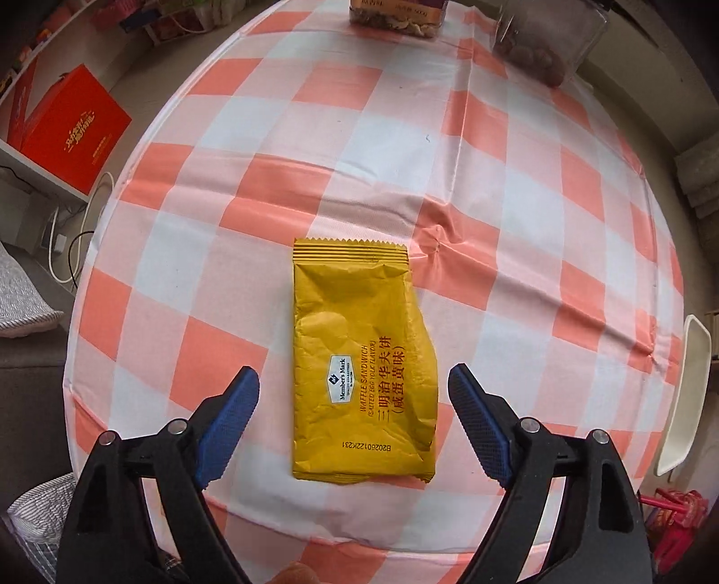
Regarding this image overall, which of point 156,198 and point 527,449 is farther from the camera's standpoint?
point 156,198

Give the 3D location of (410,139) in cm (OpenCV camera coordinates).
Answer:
(3.7, -10.4, 15.9)

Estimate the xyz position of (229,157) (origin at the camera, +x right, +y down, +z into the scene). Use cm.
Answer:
(-8.4, -9.6, 15.7)

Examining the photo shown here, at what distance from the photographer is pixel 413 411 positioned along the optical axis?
4.79 inches

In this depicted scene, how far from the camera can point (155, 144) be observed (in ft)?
0.52

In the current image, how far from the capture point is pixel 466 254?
15.0 cm

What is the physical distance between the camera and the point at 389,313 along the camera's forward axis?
13.4 centimetres

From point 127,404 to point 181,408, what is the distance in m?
0.05

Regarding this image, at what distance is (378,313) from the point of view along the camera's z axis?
0.14 meters

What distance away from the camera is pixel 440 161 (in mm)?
157

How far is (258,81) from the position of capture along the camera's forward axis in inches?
6.61

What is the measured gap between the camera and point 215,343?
0.467ft

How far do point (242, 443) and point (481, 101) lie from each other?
0.30 metres

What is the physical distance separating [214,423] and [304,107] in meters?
0.20

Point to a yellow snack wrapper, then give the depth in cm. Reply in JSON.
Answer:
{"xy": [359, 359], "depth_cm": 13.2}

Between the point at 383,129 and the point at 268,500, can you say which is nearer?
the point at 268,500

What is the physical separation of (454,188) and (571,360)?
14.1 cm

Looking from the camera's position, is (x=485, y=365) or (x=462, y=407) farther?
(x=485, y=365)
